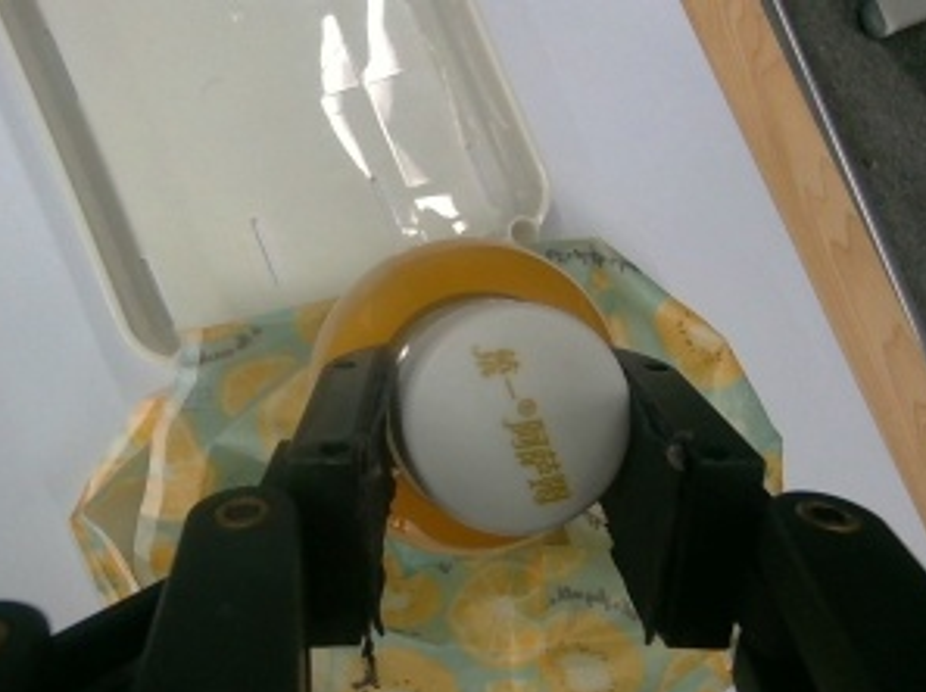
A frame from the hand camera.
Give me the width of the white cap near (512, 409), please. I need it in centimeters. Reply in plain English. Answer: The real-world width of the white cap near (512, 409) is close to 3.2 cm.
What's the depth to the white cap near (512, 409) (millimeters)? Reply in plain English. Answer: Looking through the camera, the white cap near (512, 409) is about 93 mm away.
